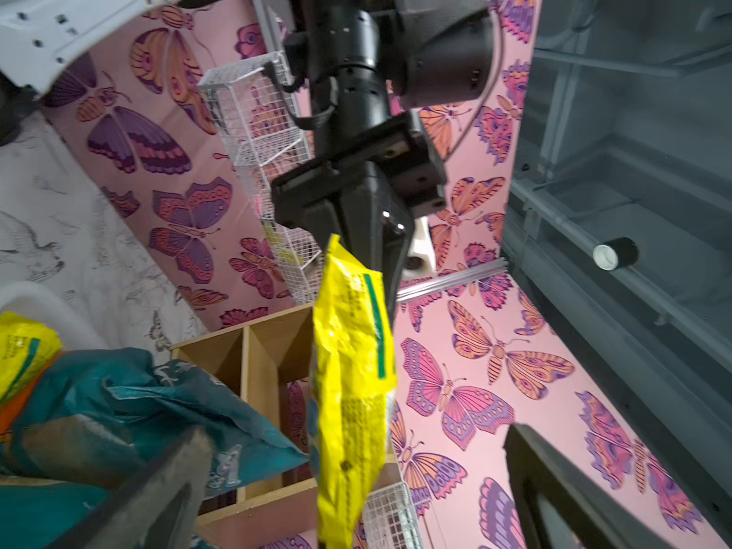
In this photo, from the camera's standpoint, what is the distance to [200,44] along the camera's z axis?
1.715 feet

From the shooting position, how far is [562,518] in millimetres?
75

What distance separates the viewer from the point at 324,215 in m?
0.162

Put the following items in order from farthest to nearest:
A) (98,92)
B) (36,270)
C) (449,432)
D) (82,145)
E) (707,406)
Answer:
(707,406) → (449,432) → (82,145) → (98,92) → (36,270)

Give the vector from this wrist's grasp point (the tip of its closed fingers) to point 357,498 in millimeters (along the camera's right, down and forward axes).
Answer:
(-2, 31, 24)

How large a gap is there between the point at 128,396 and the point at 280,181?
0.560 ft

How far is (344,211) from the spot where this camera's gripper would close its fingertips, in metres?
0.100

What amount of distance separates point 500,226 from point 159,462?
3.472 ft

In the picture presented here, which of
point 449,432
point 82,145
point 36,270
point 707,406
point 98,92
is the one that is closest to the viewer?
point 36,270

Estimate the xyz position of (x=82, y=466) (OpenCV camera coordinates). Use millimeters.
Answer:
(-212, 134, 228)

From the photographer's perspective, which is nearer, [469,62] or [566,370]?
[469,62]

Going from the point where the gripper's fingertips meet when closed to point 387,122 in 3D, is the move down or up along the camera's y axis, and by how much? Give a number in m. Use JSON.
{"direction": "up", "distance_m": 0.120}

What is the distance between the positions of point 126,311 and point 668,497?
1103 mm

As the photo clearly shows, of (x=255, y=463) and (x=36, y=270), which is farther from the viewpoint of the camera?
(x=36, y=270)

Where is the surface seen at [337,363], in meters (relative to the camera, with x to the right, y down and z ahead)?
(-0.012, 0.035, 0.132)

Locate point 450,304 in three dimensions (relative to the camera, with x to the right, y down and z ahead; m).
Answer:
(0.276, 0.091, 1.024)

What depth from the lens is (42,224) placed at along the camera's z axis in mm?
428

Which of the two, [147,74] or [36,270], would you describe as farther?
[147,74]

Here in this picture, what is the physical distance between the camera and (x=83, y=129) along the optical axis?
1.815ft

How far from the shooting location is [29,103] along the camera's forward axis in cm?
27.2

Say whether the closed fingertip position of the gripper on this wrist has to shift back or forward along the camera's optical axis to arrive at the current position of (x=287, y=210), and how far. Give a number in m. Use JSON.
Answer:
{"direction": "forward", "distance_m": 0.077}

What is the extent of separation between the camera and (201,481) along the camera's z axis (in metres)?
0.091

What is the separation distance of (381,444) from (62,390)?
263mm

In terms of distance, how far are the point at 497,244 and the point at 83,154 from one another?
1094 millimetres

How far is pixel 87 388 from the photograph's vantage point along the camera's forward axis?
0.233 meters

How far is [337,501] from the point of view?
11.7 centimetres

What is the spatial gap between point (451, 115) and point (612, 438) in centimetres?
78.9
